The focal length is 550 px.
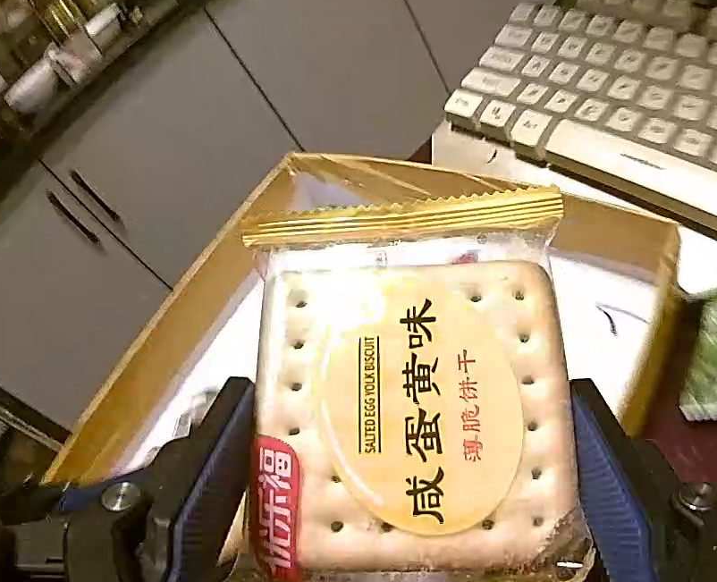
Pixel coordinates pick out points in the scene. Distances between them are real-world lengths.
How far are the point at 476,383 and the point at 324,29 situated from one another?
98.0 cm

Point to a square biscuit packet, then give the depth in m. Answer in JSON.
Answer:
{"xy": [409, 417], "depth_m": 0.101}

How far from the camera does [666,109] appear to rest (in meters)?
0.212

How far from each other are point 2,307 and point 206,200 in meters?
0.419

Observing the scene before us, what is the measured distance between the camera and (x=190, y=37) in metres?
0.815

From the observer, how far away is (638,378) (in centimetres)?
16.3

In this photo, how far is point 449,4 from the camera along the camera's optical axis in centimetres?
107.4

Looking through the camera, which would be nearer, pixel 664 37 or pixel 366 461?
pixel 366 461

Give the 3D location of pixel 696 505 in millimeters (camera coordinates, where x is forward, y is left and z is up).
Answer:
(67, -50, -34)

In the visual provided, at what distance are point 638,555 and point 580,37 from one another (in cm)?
27.1

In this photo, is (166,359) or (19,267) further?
(19,267)

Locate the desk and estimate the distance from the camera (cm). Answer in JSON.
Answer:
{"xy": [668, 425], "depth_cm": 17.3}

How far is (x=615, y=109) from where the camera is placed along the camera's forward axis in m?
0.232

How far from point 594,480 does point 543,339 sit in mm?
30

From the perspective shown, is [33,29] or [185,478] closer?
[185,478]

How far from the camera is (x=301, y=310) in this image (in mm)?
114

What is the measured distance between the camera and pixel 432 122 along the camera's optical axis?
1191 millimetres

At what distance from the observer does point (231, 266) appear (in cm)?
29.1

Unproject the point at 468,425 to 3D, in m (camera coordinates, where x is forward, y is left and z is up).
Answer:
(0.099, -0.020, -0.025)
